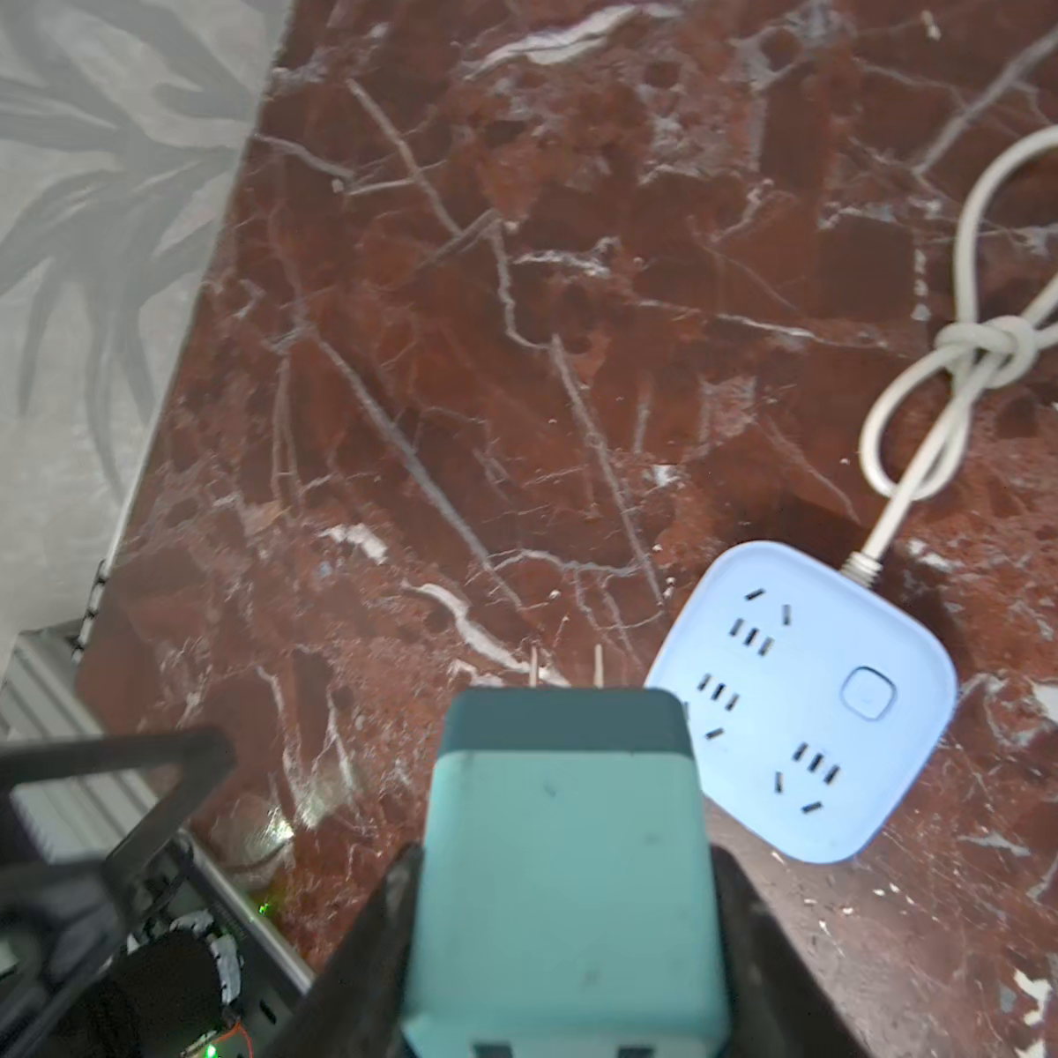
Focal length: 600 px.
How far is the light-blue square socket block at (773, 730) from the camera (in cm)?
22.4
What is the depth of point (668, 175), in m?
0.292
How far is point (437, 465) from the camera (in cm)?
34.2
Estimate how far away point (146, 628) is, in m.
0.448
